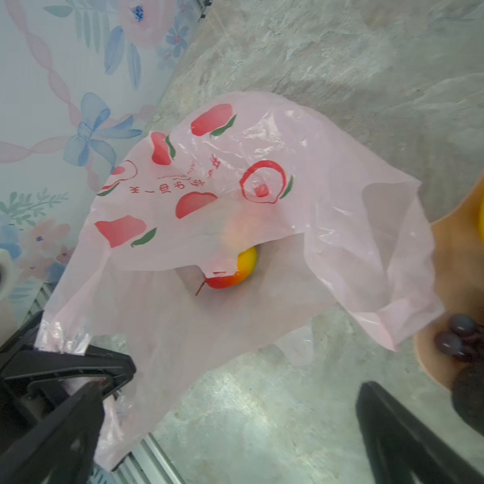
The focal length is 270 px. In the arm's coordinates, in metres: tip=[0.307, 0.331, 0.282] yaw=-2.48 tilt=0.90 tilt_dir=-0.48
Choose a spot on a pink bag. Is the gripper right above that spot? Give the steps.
Pink bag: pixel (255, 174)
Going straight down, the gripper lands at: (341, 358)
Offset right in the picture ≈ -0.063 m
Offset up in the picture ≈ 0.193 m
Picture right, in the arm's axes = (cos(yaw), sin(yaw)) = (cos(-2.48), sin(-2.48)) = (-0.789, -0.614)
Picture up, in the arm's axes = (-sin(yaw), cos(yaw)) = (0.614, -0.789)
Move = offset right * picture right + offset up * picture up = -0.063 * (-0.789, -0.614) + 0.193 * (0.614, -0.789) = (0.168, -0.114) m
Goal = tip + move = (0.307, 0.331) + (0.168, -0.114) = (0.475, 0.217) m
Distance to move = sqrt(0.168^2 + (-0.114)^2) = 0.203 m
Lined up (within 0.02 m)? 0.203 >= 0.02, so no
